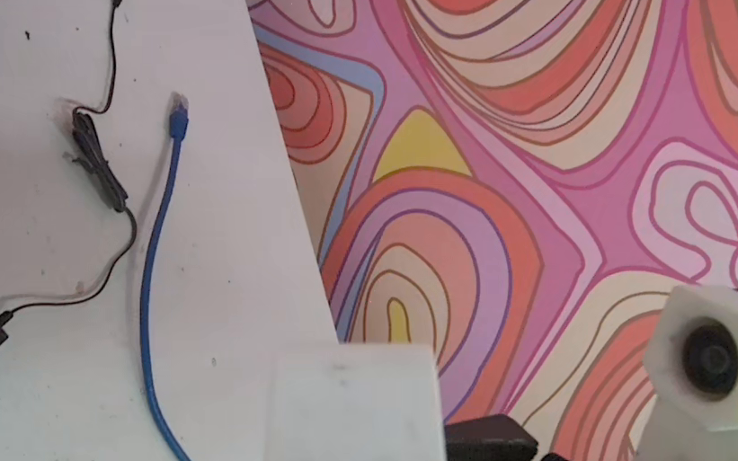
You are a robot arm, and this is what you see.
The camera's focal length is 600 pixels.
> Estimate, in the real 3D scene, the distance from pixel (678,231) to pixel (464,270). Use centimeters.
Close to 21.0 cm.
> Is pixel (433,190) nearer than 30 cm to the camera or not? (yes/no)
no
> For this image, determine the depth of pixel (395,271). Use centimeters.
About 70.1 cm.
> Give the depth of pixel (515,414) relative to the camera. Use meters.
It's roughly 0.645 m from the lens.
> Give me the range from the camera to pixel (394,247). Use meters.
Looks like 0.701 m.
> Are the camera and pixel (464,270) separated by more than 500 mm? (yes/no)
yes
